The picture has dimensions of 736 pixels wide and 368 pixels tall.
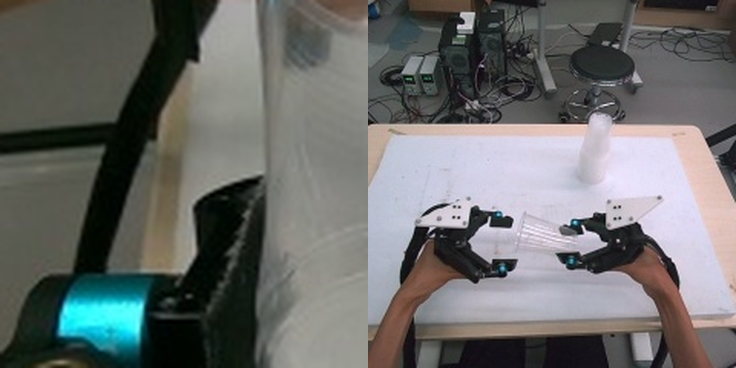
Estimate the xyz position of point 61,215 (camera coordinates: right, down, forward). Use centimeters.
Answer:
(-18.4, 5.0, 129.0)

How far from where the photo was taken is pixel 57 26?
1.84 metres

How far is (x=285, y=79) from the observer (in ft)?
0.29

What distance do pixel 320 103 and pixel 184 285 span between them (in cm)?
2.4

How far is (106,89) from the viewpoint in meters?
1.57

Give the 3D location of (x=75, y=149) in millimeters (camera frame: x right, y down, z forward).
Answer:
(-180, -61, 1435)

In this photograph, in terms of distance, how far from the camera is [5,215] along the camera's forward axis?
4.344 ft

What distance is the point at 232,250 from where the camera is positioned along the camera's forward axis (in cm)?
8.5

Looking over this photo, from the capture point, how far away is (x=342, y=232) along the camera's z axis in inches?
2.89

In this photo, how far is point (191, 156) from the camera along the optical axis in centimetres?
37.8

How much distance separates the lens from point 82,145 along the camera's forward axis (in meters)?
1.43

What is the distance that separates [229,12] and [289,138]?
42.0cm

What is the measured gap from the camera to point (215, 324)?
0.245 feet

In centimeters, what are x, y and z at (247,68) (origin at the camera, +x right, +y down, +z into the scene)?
(3.6, -6.5, 43.3)
